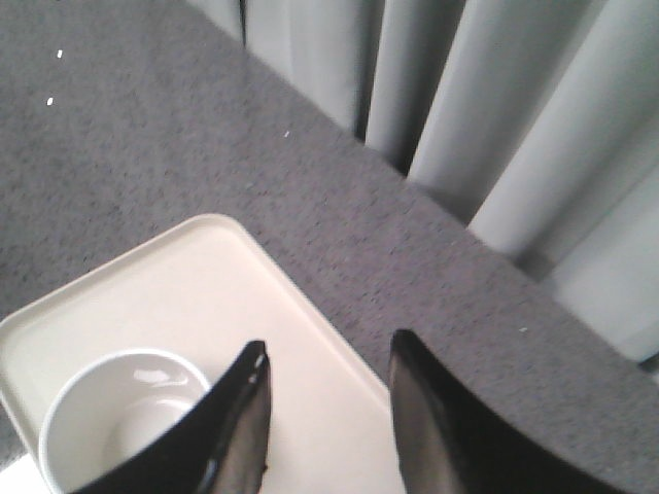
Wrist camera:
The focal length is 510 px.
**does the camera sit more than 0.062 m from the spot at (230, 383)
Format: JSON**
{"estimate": true}

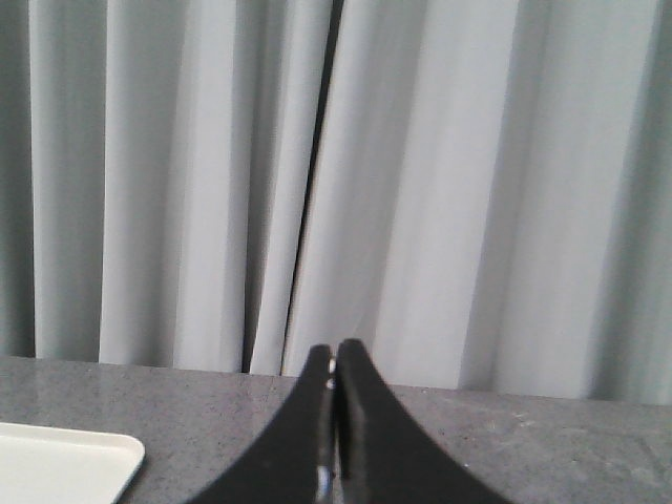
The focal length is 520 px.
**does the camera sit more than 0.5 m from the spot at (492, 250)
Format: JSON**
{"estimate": true}

